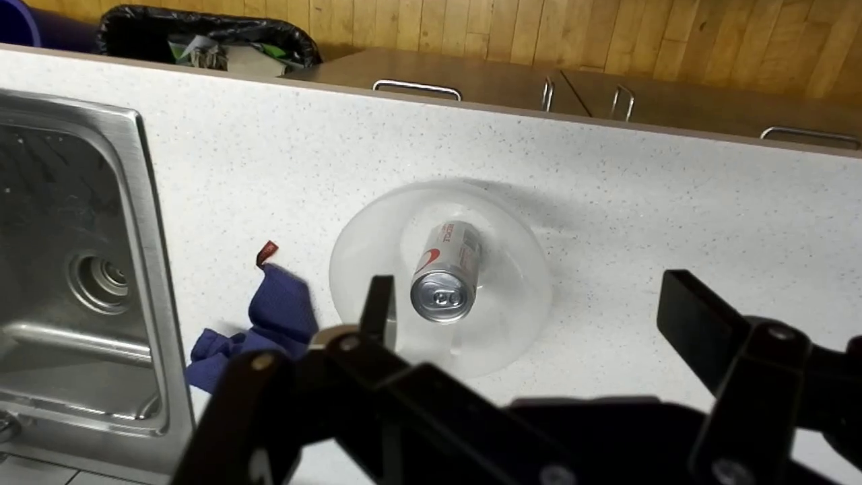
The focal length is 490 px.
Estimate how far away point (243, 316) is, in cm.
58.8
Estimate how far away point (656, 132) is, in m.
0.434
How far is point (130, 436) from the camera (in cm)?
70.0
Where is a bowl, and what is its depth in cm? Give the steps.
Location: (512, 322)
Endpoints: (352, 217), (540, 332)
Size in pixels = √((540 - 352)² + (332 - 217)²) = 220 px
True size ≈ 19.4 cm
Distance = focal length · true size / size in pixels = 490 · 19.4 / 220 = 43.2 cm
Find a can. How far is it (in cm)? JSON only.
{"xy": [444, 280], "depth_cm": 41.6}
